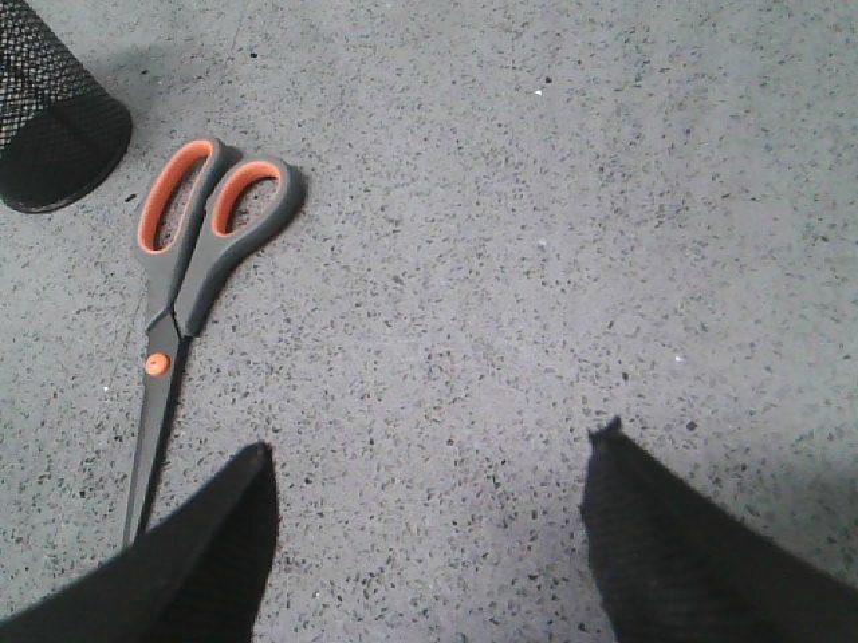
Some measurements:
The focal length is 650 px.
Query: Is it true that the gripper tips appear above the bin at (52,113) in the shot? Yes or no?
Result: No
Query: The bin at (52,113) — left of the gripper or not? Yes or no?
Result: Yes
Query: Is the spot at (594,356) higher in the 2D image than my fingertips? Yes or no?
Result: Yes
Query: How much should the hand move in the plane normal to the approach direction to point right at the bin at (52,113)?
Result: Left by 0.182 m, then up by 0.047 m
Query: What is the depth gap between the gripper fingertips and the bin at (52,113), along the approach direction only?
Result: About 0.238 m
